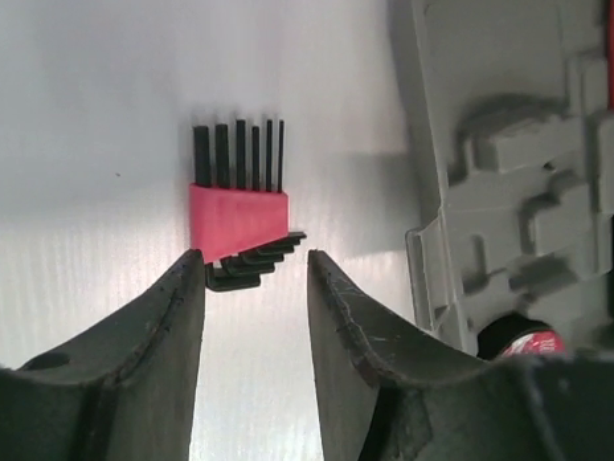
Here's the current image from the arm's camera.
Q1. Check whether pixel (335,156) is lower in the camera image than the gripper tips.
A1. no

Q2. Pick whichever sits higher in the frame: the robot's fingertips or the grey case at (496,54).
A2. the grey case at (496,54)

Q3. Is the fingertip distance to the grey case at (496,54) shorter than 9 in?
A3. yes

